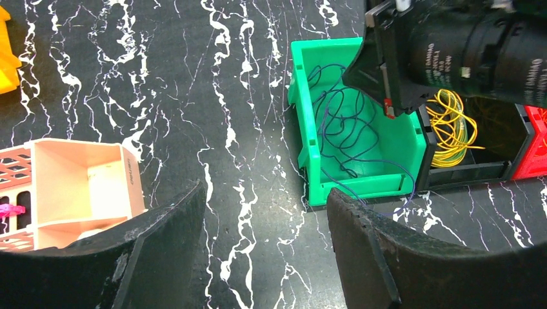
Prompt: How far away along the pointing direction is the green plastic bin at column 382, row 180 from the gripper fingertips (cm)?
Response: 9.3

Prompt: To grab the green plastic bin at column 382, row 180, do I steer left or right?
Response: right

